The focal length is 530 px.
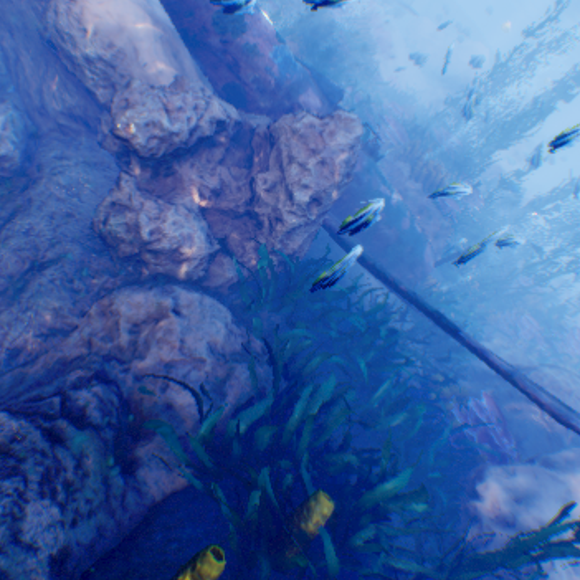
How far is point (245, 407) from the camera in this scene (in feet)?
17.3

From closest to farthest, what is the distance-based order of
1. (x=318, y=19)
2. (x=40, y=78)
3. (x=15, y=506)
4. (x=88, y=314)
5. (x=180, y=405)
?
(x=15, y=506) → (x=180, y=405) → (x=88, y=314) → (x=40, y=78) → (x=318, y=19)

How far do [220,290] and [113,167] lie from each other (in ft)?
9.28

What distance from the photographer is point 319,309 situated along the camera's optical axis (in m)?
7.64

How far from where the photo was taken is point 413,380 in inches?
350

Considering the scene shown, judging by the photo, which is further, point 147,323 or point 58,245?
point 58,245

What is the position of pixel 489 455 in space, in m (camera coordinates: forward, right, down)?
(8.82, 3.08, 2.49)

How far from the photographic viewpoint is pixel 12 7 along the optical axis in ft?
26.5

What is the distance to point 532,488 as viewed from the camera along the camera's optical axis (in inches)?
305

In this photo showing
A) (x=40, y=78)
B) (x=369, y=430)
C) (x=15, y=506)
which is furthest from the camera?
(x=40, y=78)

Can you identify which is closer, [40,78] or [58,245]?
[58,245]

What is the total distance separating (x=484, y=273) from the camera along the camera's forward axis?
16.8 metres

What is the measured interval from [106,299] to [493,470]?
5751 millimetres

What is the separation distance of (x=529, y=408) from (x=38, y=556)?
910 cm

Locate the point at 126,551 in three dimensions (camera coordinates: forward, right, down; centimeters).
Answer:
(404, -119, 184)

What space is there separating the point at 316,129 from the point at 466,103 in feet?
21.4

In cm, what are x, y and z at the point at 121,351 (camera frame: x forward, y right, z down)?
(543, -173, 59)

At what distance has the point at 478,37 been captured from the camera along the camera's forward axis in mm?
45955

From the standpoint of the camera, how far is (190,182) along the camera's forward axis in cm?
686

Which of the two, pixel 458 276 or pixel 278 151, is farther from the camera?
pixel 458 276

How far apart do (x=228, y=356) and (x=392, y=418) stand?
2.53 metres

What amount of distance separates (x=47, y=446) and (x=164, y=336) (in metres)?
1.90

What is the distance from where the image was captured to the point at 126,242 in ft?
21.0
